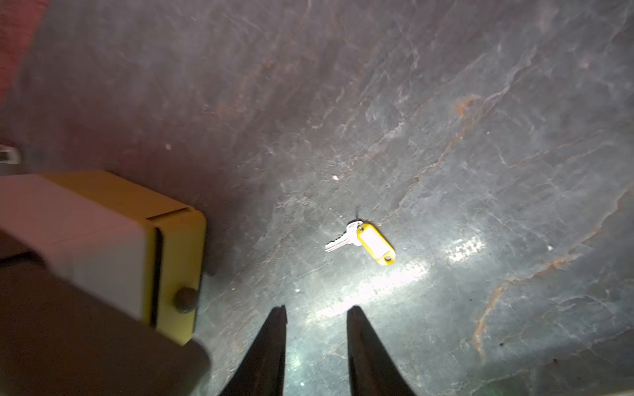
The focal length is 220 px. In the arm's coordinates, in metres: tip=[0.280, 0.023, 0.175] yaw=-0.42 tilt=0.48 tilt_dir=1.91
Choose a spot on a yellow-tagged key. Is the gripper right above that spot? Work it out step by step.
Yellow-tagged key: at (373, 241)
Spot straight below the gripper: (362, 228)
Error right in the picture ≈ 0.011 m
Error up in the picture ≈ -0.013 m
Picture right, in the arm's axes = (cos(yaw), sin(yaw)) = (cos(-0.42), sin(-0.42)) = (0.913, -0.408)
Picture up, in the arm's axes = (-sin(yaw), cos(yaw)) = (0.408, 0.913)
Move = error right * picture right + error up * picture up = 0.011 * (0.913, -0.408) + (-0.013) * (0.408, 0.913) = (0.005, -0.016) m
New position = tip + move = (0.280, 0.023) + (0.005, -0.016) = (0.285, 0.007) m
Distance to move = sqrt(0.005^2 + (-0.016)^2) = 0.017 m
Lined up (within 0.02 m)? 0.017 < 0.02, so yes
